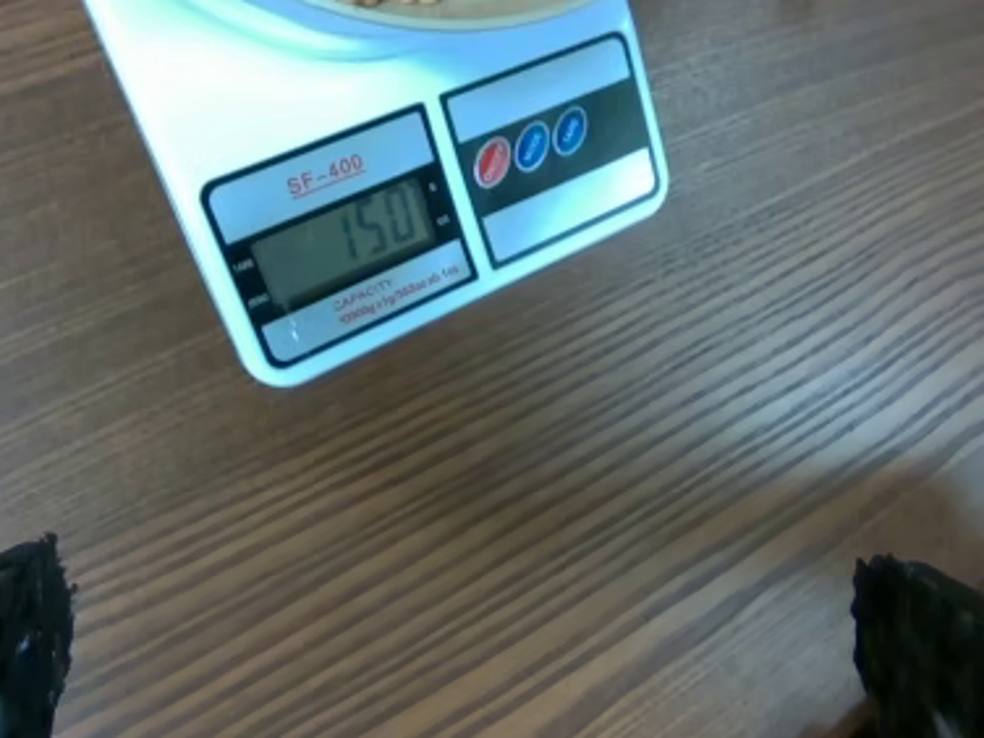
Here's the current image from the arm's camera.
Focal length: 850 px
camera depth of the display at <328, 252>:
9.4 inches
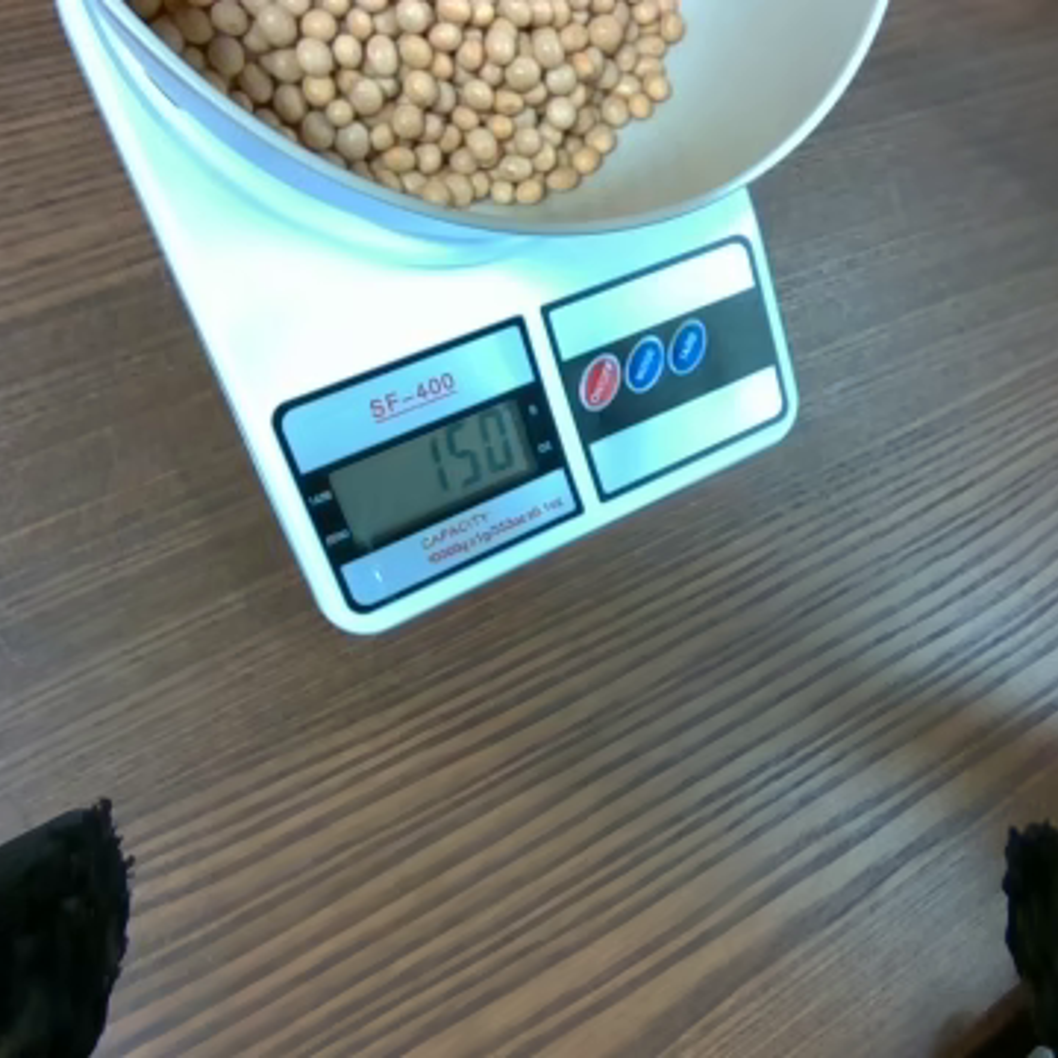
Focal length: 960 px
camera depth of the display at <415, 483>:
9.4 inches
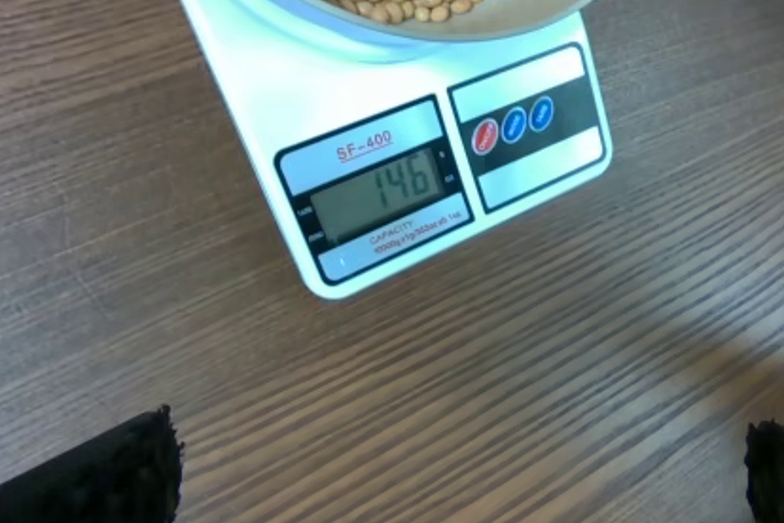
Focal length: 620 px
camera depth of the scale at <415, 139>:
9.6 inches
